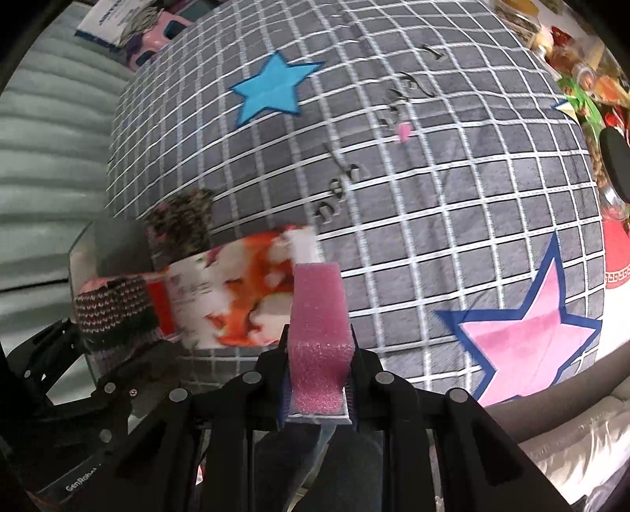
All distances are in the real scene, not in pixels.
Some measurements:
- For the log: distance between point column 251, row 130 and point column 382, row 275?
- 8.8 inches
- At what distance from the camera does point column 251, row 130 appear?
- 9.8 inches
- Depth estimate for point column 496, row 247, please.
- 7.2 inches
- Check if point column 477, row 149 is closer to camera than point column 244, row 166. True or false?
- true
- Give me the range from the camera to point column 116, row 298.
- 3.9 inches
- Along the viewing direction, how far away is point column 382, row 275?
- 8.6 inches
- Could you estimate how far point column 487, row 196 is from the camera?
- 7.1 inches
